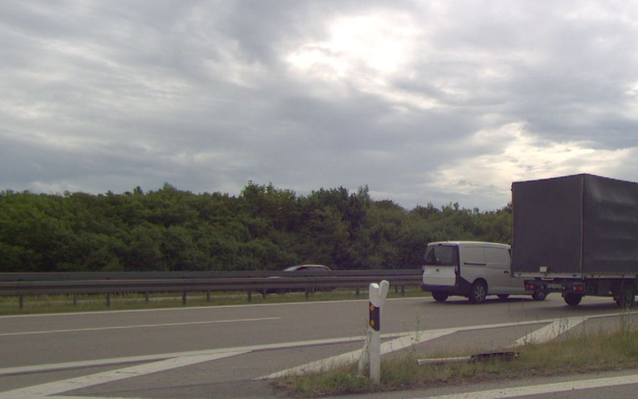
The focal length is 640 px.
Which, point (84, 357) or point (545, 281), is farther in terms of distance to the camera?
point (545, 281)

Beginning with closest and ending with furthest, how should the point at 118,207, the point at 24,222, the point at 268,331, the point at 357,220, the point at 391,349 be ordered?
the point at 391,349 → the point at 268,331 → the point at 24,222 → the point at 118,207 → the point at 357,220

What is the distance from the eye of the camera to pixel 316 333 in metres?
10.5

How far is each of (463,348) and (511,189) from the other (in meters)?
7.54

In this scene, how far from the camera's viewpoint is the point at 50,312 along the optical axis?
14528 mm

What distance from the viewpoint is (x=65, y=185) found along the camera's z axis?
39.6 metres

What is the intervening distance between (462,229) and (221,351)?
897cm

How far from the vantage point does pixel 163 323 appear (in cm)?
1211

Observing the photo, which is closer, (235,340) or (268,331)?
(235,340)

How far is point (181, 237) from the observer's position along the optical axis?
1471 inches

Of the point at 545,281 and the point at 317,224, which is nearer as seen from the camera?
the point at 545,281

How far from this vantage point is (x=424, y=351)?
7998 mm

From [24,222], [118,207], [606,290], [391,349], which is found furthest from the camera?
[118,207]

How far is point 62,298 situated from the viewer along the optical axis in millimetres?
19200

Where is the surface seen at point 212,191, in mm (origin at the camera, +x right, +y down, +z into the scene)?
(-6997, -495, 44134)

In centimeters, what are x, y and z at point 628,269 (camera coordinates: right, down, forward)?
(842, 181, 1633)

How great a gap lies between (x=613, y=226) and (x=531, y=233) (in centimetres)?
349

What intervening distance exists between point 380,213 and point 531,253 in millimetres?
39345

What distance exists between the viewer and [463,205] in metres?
16.2

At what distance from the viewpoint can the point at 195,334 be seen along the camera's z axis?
10.6 m

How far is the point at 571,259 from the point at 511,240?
1624mm

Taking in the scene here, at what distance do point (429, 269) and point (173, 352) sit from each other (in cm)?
1007

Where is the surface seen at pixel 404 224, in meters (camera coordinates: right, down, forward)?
(6.49, 1.79, 47.51)
